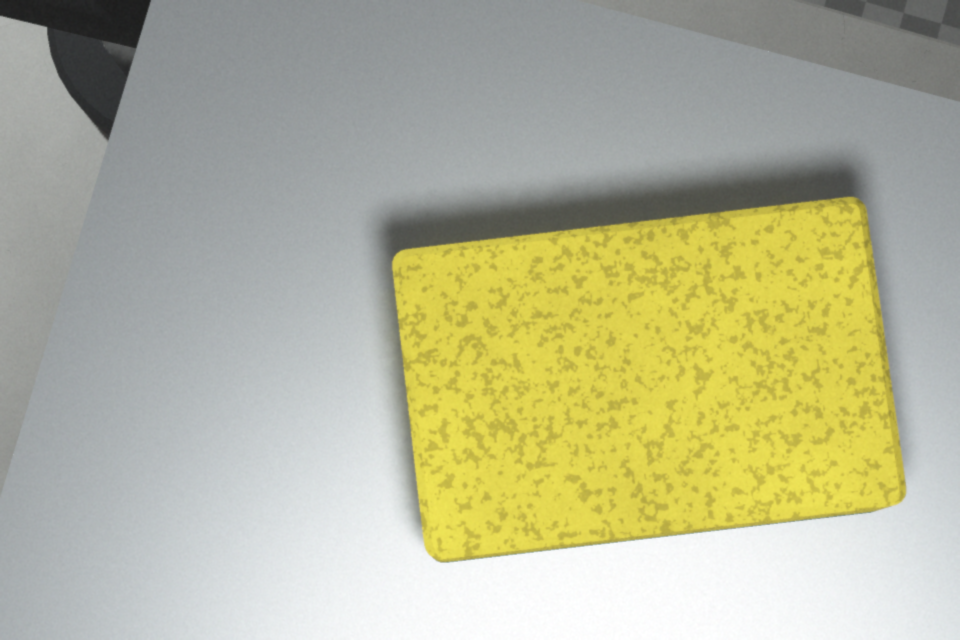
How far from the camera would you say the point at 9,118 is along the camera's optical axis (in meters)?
1.07

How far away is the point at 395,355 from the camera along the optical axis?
1.787ft

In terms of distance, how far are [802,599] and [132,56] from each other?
532mm

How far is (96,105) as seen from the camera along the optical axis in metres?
1.04

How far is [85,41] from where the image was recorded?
1044 mm

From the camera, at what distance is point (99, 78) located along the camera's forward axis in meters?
1.04

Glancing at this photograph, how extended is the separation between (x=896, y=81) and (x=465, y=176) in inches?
22.25

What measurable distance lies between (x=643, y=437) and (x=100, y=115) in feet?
1.93

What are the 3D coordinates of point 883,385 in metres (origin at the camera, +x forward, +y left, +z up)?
(0.507, -0.091, -0.015)

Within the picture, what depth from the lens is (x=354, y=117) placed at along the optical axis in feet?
1.81

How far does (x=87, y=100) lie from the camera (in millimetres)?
1040

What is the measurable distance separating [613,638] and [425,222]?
110 millimetres

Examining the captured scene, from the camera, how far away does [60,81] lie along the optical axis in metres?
1.08

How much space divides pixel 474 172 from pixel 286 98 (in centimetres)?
5.0

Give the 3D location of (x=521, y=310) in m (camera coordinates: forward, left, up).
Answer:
(0.511, -0.009, 0.002)

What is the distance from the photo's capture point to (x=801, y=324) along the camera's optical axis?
1.672 feet

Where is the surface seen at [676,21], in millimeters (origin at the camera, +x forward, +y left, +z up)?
(1078, -94, 143)

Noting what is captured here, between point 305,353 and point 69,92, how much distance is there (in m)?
0.53
